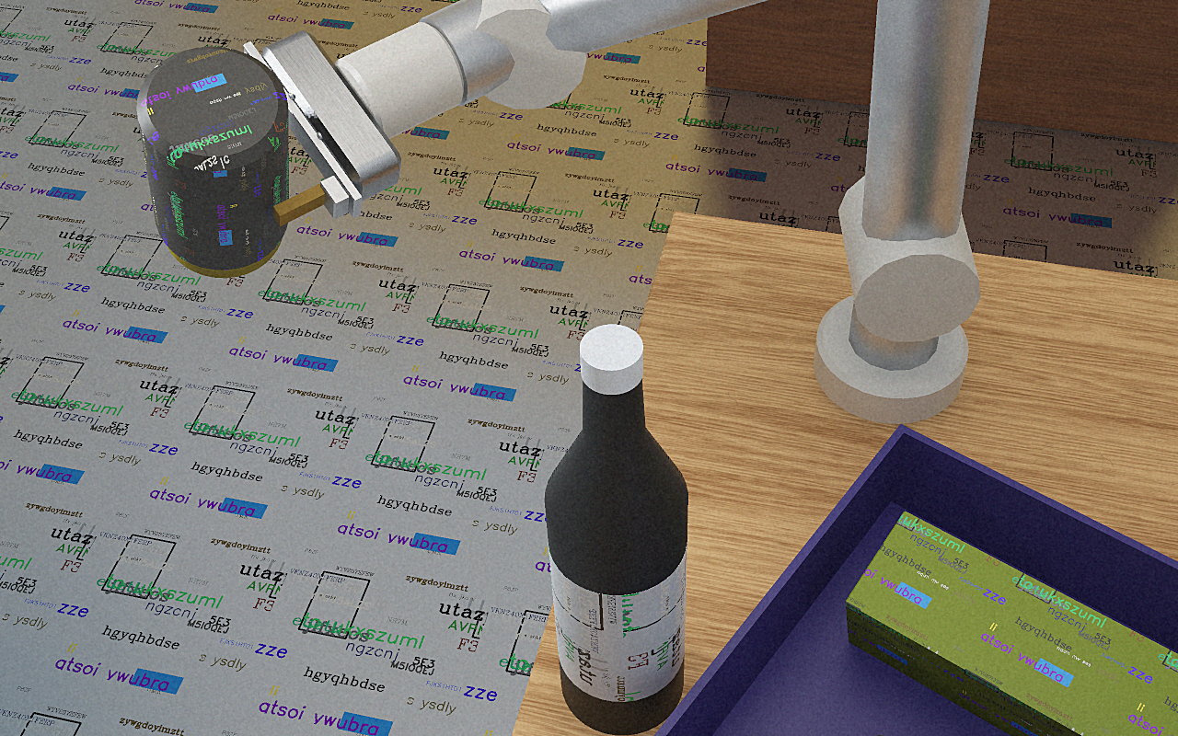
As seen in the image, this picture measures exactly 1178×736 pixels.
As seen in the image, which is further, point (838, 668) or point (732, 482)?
point (732, 482)

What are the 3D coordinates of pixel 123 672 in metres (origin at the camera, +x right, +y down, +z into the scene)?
(-0.591, 0.388, 1.898)

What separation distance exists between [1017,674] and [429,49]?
1.729 ft

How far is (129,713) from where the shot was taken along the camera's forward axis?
185.8 centimetres

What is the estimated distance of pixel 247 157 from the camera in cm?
86.2

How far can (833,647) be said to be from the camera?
3.059 feet

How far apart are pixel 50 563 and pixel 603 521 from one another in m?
1.472

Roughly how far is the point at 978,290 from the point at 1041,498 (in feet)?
0.468

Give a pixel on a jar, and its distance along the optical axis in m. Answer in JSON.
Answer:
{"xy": [215, 158], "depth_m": 0.856}

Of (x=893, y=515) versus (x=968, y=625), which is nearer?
(x=968, y=625)

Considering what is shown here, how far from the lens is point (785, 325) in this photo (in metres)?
1.126

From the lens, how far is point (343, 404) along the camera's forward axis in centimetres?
219.4

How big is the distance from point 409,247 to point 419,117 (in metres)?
1.453

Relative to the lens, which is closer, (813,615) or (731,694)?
(731,694)

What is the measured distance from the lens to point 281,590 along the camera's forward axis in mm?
1975

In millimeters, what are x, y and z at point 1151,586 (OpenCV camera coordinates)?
(339, 132, 900)

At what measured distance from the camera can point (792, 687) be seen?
35.99 inches

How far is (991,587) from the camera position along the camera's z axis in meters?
0.869
